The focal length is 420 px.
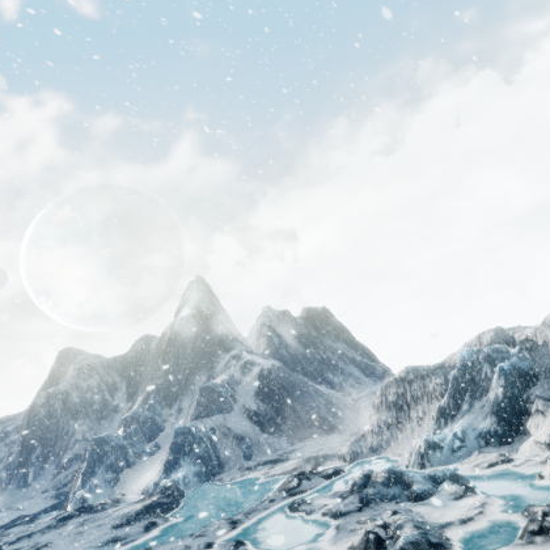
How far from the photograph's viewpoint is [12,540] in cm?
3606

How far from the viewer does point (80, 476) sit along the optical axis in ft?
173

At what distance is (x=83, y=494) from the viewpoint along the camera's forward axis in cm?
4782

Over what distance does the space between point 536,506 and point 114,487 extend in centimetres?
4821

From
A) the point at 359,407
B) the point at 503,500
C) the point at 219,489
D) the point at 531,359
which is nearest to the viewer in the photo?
the point at 503,500

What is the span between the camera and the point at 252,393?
57.9 metres

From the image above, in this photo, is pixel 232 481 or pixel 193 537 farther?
pixel 232 481

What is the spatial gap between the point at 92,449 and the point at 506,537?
53232 mm

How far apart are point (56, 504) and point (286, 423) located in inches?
1462

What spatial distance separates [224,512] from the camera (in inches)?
1138

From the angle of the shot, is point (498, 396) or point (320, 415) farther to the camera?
point (320, 415)

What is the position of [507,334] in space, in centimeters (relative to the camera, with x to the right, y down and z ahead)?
(1624, 431, 3306)

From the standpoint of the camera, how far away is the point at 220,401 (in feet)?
185

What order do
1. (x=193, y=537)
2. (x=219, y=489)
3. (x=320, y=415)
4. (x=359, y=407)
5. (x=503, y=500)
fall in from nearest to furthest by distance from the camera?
1. (x=503, y=500)
2. (x=193, y=537)
3. (x=219, y=489)
4. (x=320, y=415)
5. (x=359, y=407)

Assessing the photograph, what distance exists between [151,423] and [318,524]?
47.9 meters

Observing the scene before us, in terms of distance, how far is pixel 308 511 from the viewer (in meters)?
21.9

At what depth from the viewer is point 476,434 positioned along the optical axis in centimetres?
2589

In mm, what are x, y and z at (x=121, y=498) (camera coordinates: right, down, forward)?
(-17209, 24515, 45354)

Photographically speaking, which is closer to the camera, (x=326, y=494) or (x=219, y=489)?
(x=326, y=494)

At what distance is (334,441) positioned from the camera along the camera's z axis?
45.0 meters

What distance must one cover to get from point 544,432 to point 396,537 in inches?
481

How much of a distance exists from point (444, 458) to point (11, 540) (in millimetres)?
37413

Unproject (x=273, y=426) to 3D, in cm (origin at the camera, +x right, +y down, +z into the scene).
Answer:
(-87, 1865, 5295)
